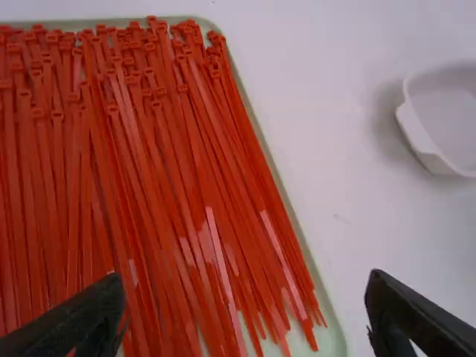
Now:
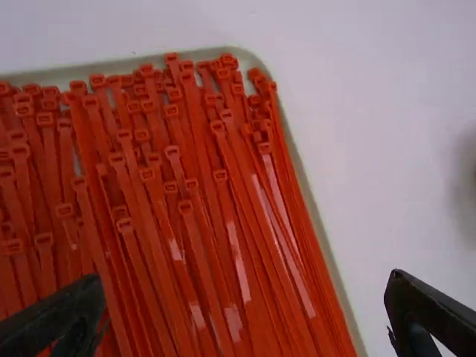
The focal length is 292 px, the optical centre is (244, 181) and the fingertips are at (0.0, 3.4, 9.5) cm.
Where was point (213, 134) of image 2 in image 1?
[178, 63]
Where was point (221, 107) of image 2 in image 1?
[185, 48]
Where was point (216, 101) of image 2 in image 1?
[182, 45]
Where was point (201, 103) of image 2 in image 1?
[171, 46]
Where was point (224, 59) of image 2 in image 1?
[189, 22]
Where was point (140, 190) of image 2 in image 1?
[126, 91]
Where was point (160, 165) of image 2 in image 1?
[140, 79]
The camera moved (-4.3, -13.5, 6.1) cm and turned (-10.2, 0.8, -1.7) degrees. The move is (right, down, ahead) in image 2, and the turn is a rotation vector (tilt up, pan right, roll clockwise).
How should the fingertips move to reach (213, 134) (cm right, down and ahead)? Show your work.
Match in image 1: (178, 63)
Lens distortion: small
Corrected for the turn = (178, 63) rotated by (10.2, -0.8, 1.7) degrees = (172, -6)
Shift in y = -6 - 134 = -140 px
Pixels from centre = -6 - 181 = -187 px
Depth = (focal length * move down - pixels from centre * move ahead) / shift = (292 * (-13.5) - (-187) * 6.1) / (-140) = (-3942 - (-1140.7)) / (-140) = -2801.3 / (-140) = 20.0 cm
Right of the camera = (x - centre x) * depth / focal length = (213 - 244) * 20.0 / 292 = -2.1 cm
Down from the camera = (y - centre y) * depth / focal length = (134 - 181) * 20.0 / 292 = -3.2 cm
Offset = (right, down, depth) - fingertips = (-2.1, -3.2, 20.0) - (0.0, 3.4, 9.5) = (-2.1, -6.6, 10.5) cm
Between the fingers? no
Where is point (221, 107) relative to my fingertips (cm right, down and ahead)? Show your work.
Match in image 1: (185, 48)
Lens distortion: small
Corrected for the turn = (185, 48) rotated by (10.2, -0.8, 1.7) degrees = (179, -24)
Shift in y = -24 - 107 = -131 px
Pixels from centre = -24 - 181 = -205 px
Depth = (focal length * move down - pixels from centre * move ahead) / shift = (292 * (-13.5) - (-205) * 6.1) / (-131) = (-3942 - (-1250.5)) / (-131) = -2691.5 / (-131) = 20.5 cm
Right of the camera = (x - centre x) * depth / focal length = (221 - 244) * 20.5 / 292 = -1.6 cm
Down from the camera = (y - centre y) * depth / focal length = (107 - 181) * 20.5 / 292 = -5.2 cm
Offset = (right, down, depth) - fingertips = (-1.6, -5.2, 20.5) - (0.0, 3.4, 9.5) = (-1.6, -8.6, 11.0) cm
Between the fingers? no
